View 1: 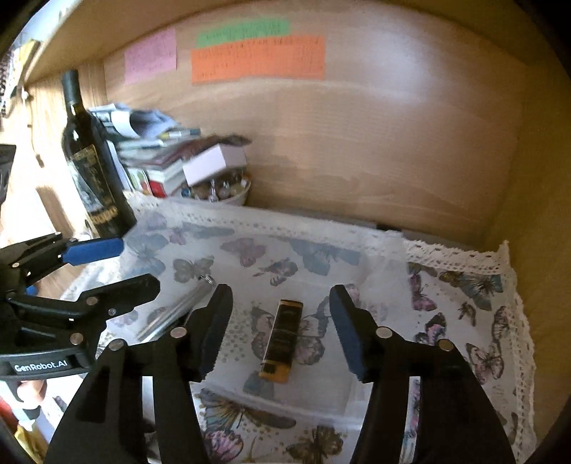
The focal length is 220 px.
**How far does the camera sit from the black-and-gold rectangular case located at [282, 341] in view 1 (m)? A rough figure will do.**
about 0.17 meters

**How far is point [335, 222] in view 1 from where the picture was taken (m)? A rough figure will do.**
about 0.28 meters

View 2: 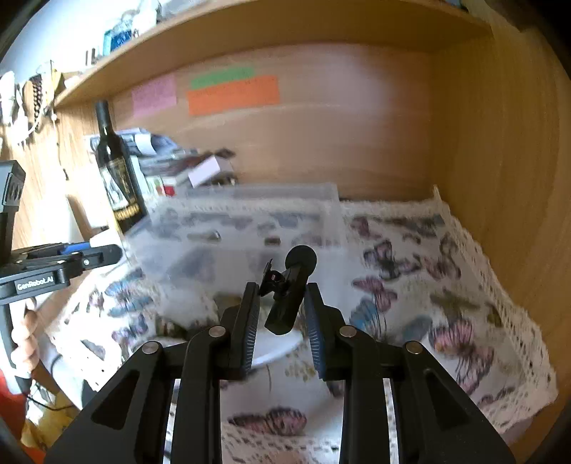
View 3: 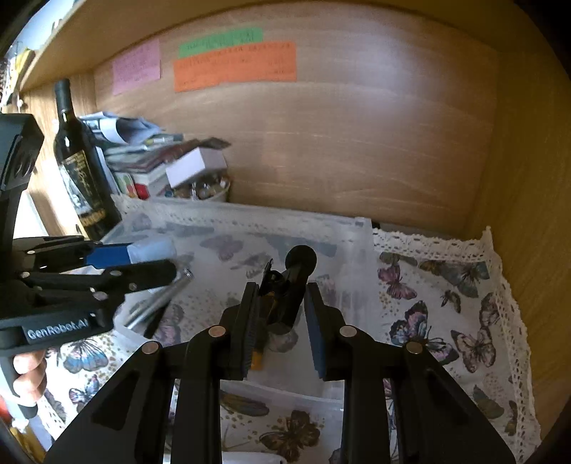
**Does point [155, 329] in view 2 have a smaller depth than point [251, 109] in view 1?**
yes

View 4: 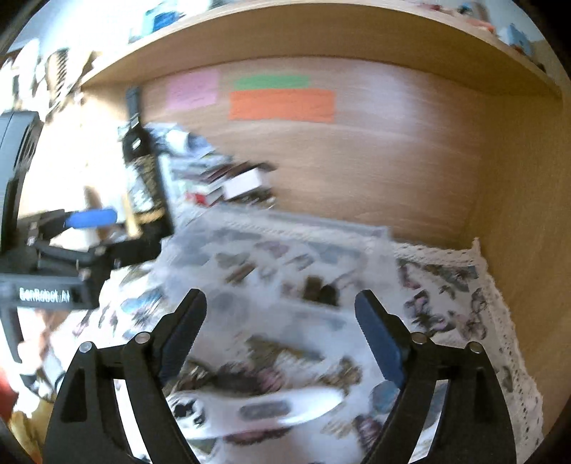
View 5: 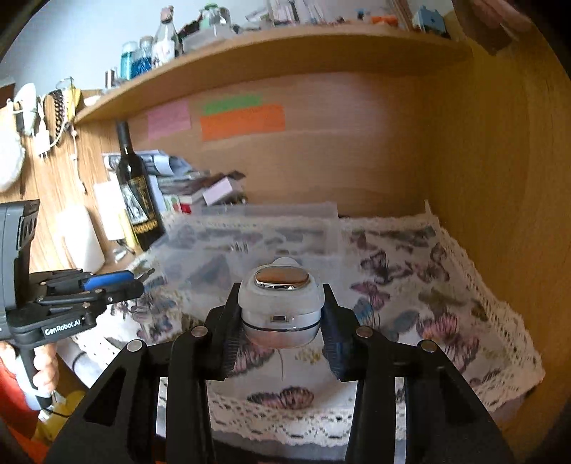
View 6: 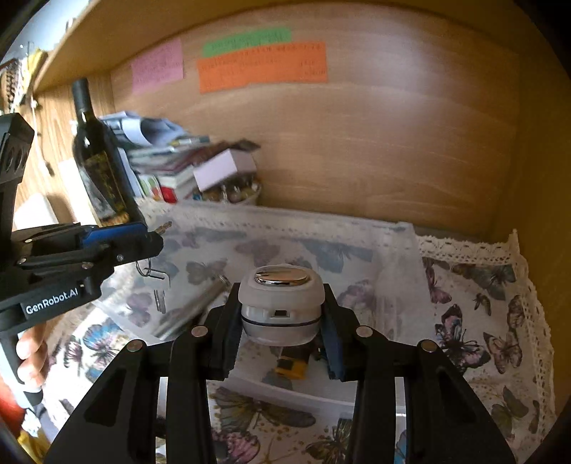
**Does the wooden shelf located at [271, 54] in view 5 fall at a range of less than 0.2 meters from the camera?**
no

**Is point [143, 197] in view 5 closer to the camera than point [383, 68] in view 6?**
no

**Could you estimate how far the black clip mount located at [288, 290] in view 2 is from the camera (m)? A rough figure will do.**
about 0.11 meters

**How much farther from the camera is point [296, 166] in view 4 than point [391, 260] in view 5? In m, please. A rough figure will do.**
0.10 meters

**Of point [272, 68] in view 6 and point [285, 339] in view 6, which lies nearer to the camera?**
point [285, 339] in view 6

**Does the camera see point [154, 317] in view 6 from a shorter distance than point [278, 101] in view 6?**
yes

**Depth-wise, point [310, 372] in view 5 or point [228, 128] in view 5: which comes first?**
point [310, 372] in view 5

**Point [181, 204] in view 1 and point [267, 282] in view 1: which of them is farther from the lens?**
point [181, 204] in view 1

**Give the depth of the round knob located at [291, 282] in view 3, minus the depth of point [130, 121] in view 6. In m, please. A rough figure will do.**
-0.10 meters

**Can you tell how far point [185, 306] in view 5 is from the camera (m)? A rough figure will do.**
about 0.27 meters

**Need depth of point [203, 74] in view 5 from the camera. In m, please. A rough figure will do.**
about 0.29 meters

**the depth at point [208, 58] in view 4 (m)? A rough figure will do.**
about 0.29 meters

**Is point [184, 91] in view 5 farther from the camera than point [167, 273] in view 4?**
yes

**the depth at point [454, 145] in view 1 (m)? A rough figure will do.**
about 0.21 meters

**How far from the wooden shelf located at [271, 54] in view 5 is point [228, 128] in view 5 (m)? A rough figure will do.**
about 0.24 meters

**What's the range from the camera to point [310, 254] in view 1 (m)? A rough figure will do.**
about 0.26 meters

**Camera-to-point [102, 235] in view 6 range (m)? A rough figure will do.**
about 0.11 meters

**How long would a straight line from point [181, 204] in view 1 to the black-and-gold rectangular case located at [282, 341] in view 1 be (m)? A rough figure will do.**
about 0.22 meters

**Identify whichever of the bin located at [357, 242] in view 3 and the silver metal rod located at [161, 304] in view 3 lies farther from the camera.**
the bin

